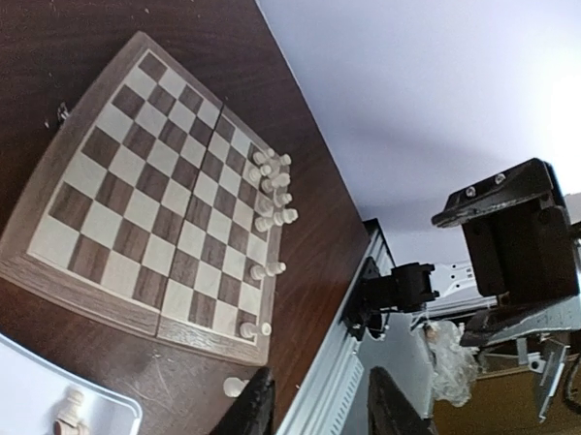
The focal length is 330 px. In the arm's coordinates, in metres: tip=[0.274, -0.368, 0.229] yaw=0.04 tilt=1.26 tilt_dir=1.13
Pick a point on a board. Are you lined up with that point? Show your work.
Board: at (143, 241)
Where the gripper would land if it went straight down: (93, 363)
Offset right in the picture ≈ 0.009 m
Offset up in the picture ≈ 0.109 m
Picture right, in the arm's axes = (cos(yaw), sin(yaw)) = (cos(0.04), sin(0.04)) = (0.999, 0.040)
Picture up, in the arm's axes = (-sin(yaw), cos(yaw)) = (-0.040, 0.999)
Move = offset right × picture right + offset up × picture up = 0.009 × (0.999, 0.040) + 0.109 × (-0.040, 0.999) = (0.005, 0.109) m
Target = tip + move = (0.274, -0.368) + (0.005, 0.109) = (0.279, -0.259) m
Distance to move = √(0.005² + 0.109²) = 0.109 m
Lined up (within 0.02 m)? 0.109 ≥ 0.02, so no
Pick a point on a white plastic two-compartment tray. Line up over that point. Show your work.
White plastic two-compartment tray: at (114, 416)
Where the gripper would land if it went straight down: (93, 363)
Offset right in the picture ≈ 0.022 m
Offset up in the picture ≈ -0.039 m
Picture right, in the arm's axes = (cos(yaw), sin(yaw)) = (cos(0.04), sin(0.04)) = (0.999, 0.040)
Picture up, in the arm's axes = (-sin(yaw), cos(yaw)) = (-0.040, 0.999)
Move = offset right × picture right + offset up × picture up = 0.022 × (0.999, 0.040) + (-0.039) × (-0.040, 0.999) = (0.024, -0.038) m
Target = tip + move = (0.274, -0.368) + (0.024, -0.038) = (0.298, -0.406) m
Distance to move = √(0.024² + (-0.038)²) = 0.045 m
Lined up to begin with (within 0.02 m)? 0.045 ≥ 0.02, so no
